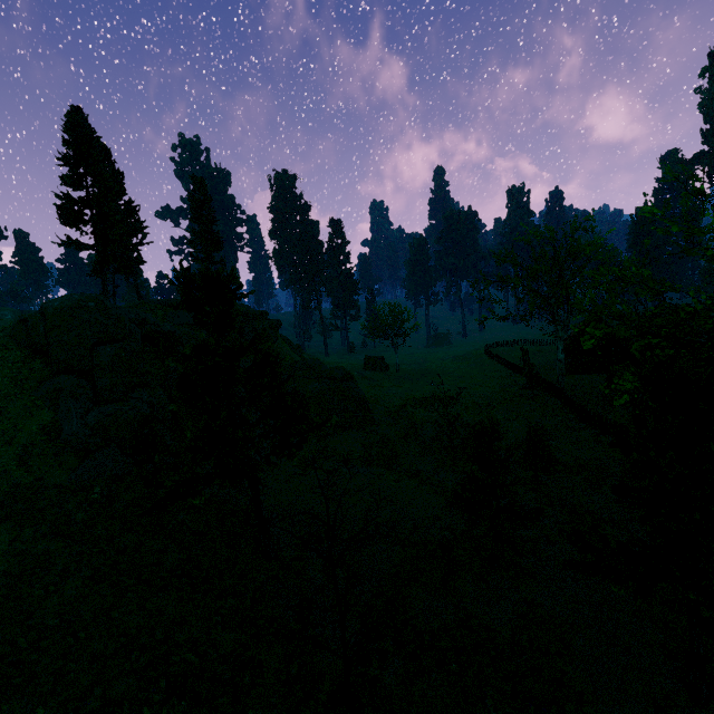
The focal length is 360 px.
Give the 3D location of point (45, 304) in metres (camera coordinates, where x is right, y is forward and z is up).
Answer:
(-19.72, 22.58, 3.35)

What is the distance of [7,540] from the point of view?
13859 mm

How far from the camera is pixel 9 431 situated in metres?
19.5

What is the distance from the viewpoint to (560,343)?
33.8m

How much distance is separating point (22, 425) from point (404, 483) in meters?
21.6

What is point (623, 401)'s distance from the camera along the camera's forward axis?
9875mm

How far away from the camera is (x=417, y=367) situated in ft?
209

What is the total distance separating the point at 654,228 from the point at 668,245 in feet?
303

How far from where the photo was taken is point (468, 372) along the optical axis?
168 feet

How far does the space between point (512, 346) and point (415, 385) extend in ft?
114

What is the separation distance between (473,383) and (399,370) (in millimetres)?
14187

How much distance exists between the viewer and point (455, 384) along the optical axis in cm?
4434

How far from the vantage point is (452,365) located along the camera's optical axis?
61.6 metres

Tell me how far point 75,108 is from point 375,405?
35.9 metres

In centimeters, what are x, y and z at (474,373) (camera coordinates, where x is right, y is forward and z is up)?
(1645, 4991, -226)

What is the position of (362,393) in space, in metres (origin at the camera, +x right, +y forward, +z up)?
(0.44, 31.52, -3.20)

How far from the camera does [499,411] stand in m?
34.0
